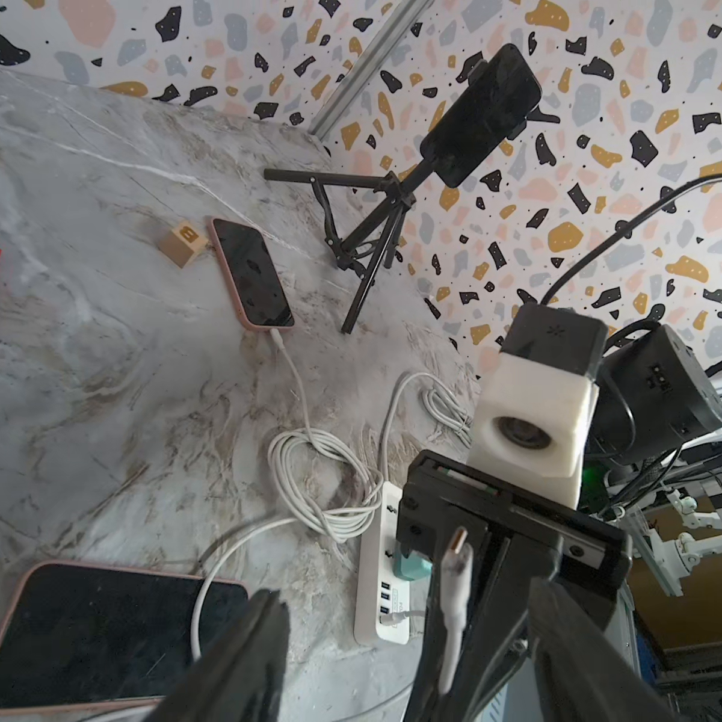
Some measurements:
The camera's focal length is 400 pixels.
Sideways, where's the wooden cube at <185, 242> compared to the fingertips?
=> 9.2 in left
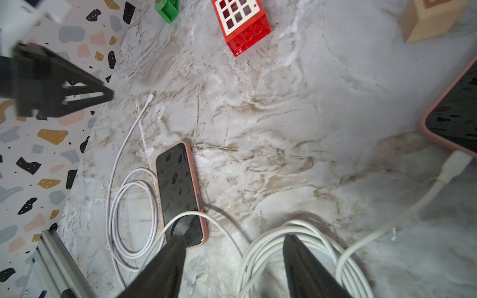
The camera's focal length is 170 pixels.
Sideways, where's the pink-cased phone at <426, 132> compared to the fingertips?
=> 6.7 in right
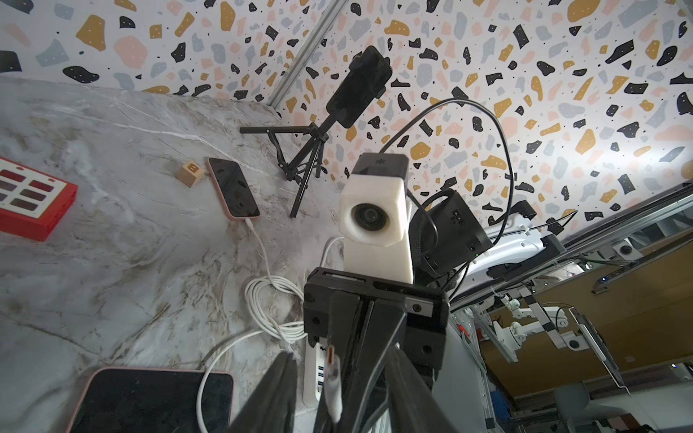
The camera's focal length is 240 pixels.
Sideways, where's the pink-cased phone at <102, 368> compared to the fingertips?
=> 9.7 in left
